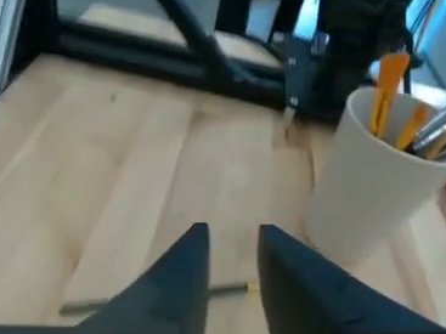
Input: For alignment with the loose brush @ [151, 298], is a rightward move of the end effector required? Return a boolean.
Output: false
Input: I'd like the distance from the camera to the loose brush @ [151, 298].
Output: 2.6 inches
